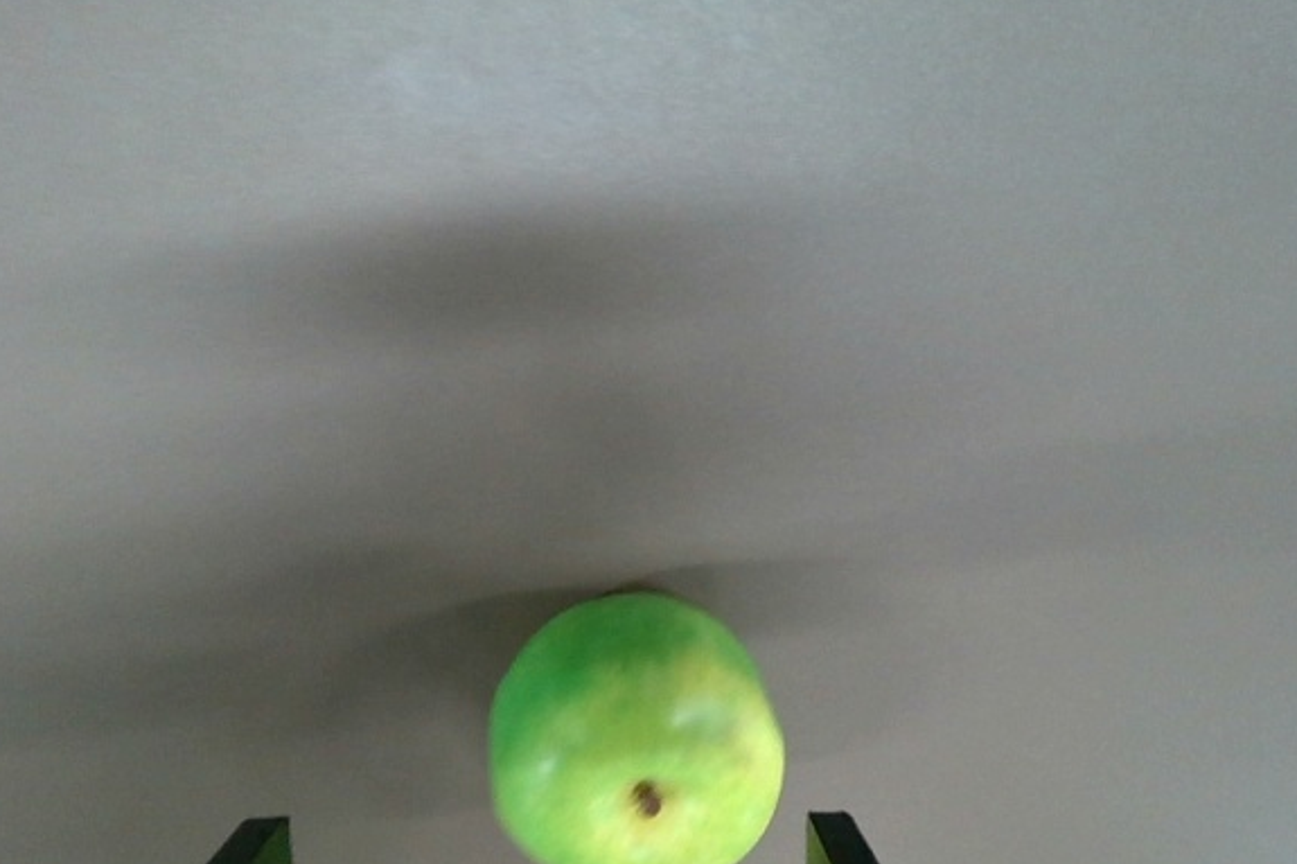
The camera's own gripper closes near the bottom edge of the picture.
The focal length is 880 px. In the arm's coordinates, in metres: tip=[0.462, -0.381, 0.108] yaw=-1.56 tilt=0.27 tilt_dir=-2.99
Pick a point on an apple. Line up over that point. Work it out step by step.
Apple: at (634, 736)
Where the gripper would land: (554, 568)
Offset right in the picture ≈ 0.020 m
Offset up in the picture ≈ -0.019 m
Picture right, in the arm's axes = (cos(yaw), sin(yaw)) = (cos(-1.56), sin(-1.56)) = (0.011, -1.000)
Picture up, in the arm's axes = (-sin(yaw), cos(yaw)) = (1.000, 0.011)
Move = offset right × picture right + offset up × picture up = 0.020 × (0.011, -1.000) + (-0.019) × (1.000, 0.011) = (-0.019, -0.020) m
Goal = tip + move = (0.462, -0.381) + (-0.019, -0.020) = (0.443, -0.401) m
Length of the move = √((-0.019)² + (-0.020)²) = 0.028 m
Lined up already (within 0.02 m)? 0.028 ≥ 0.02, so no
